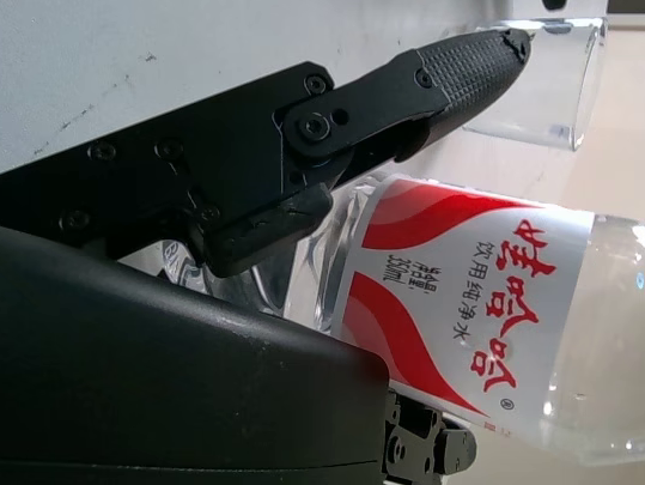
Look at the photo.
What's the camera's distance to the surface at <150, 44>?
Somewhere near 5.0 inches.
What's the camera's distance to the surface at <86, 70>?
Somewhere near 4.6 inches.
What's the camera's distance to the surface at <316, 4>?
Somewhere near 6.8 inches.
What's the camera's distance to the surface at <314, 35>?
Somewhere near 6.9 inches.
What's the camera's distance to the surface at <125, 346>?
Somewhere near 2.2 inches.
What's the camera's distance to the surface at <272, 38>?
Somewhere near 6.3 inches.
